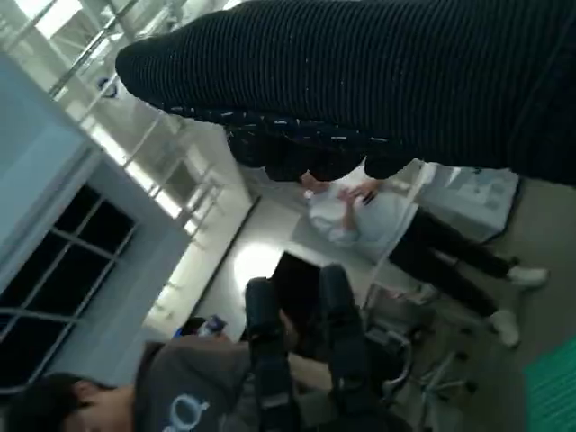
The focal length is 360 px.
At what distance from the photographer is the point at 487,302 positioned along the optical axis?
1.49 m

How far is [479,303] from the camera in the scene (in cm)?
150.3

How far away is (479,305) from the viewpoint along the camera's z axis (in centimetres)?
150.5

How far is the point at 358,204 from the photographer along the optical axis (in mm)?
1541

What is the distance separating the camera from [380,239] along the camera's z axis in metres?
1.56

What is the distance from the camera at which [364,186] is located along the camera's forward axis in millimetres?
1530

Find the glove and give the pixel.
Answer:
[379,81]

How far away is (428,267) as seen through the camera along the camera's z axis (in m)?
1.56

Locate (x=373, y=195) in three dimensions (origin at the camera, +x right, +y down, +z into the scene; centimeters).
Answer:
(37.7, -8.2, 157.2)

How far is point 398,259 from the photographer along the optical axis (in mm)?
1610

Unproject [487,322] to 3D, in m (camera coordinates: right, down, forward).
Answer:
(0.848, 0.457, 1.524)
